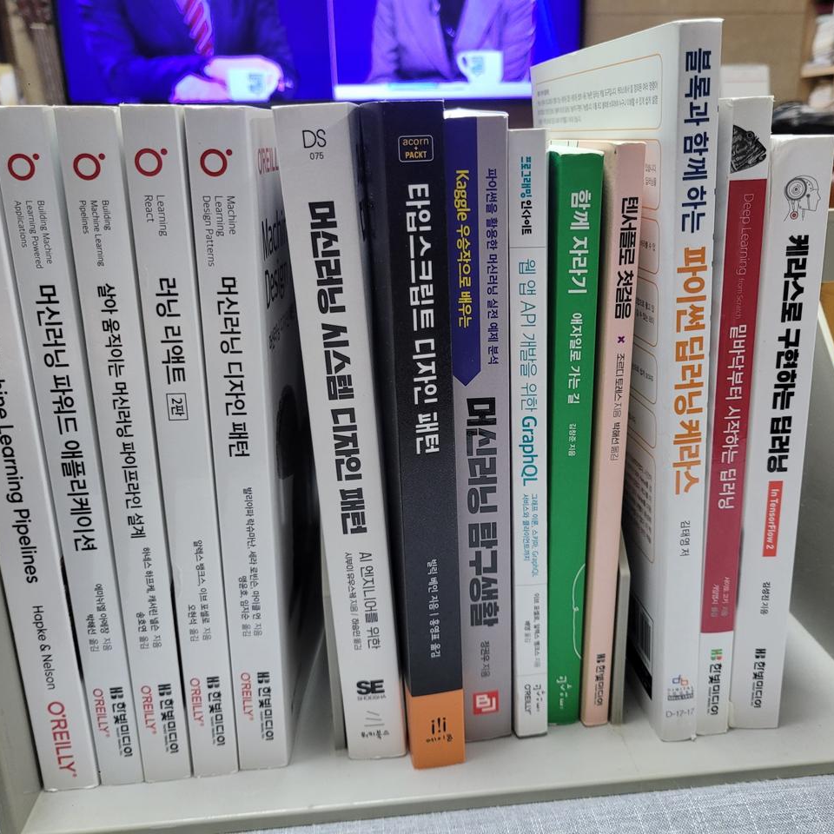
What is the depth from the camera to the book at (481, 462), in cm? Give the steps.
Edges: (473, 111), (493, 739)
Actual span across the line of sight ≈ 28.1 cm
Span in the image = √((493 - 473)² + (739 - 111)²) = 628 px
Focal length ≈ 830 px
Depth = focal length · actual span / span in the image = 830 · 28.1 / 628 = 37.1 cm
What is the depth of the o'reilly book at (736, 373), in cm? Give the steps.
Edges: (744, 99), (723, 730)
Actual span across the line of sight ≈ 28.4 cm
Span in the image = √((744 - 723)² + (730 - 99)²) = 631 px
Depth = focal length · actual span / span in the image = 830 · 28.4 / 631 = 37.4 cm
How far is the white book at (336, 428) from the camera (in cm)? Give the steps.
Edges: (311, 105), (374, 758)
Actual span across the line of sight ≈ 29.1 cm
Span in the image = √((374 - 311)² + (758 - 105)²) = 656 px
Depth = focal length · actual span / span in the image = 830 · 29.1 / 656 = 36.8 cm
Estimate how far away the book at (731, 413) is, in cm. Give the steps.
Edges: (747, 100), (723, 731)
Actual span across the line of sight ≈ 28.4 cm
Span in the image = √((747 - 723)² + (731 - 100)²) = 631 px
Depth = focal length · actual span / span in the image = 830 · 28.4 / 631 = 37.4 cm
